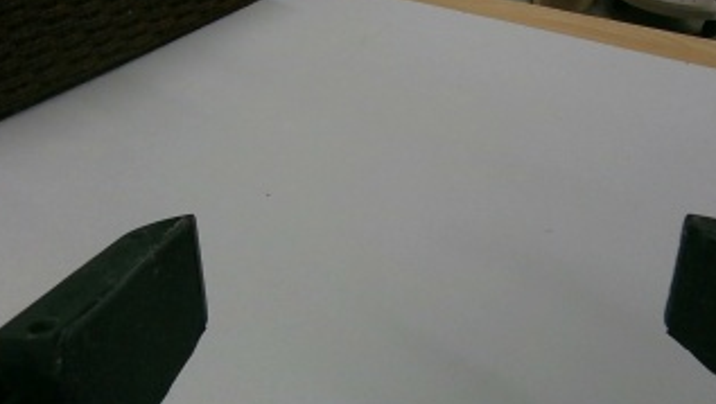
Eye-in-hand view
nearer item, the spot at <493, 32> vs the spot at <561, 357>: The spot at <561, 357>
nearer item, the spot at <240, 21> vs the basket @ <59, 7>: The basket @ <59, 7>
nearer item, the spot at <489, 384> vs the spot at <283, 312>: The spot at <489, 384>
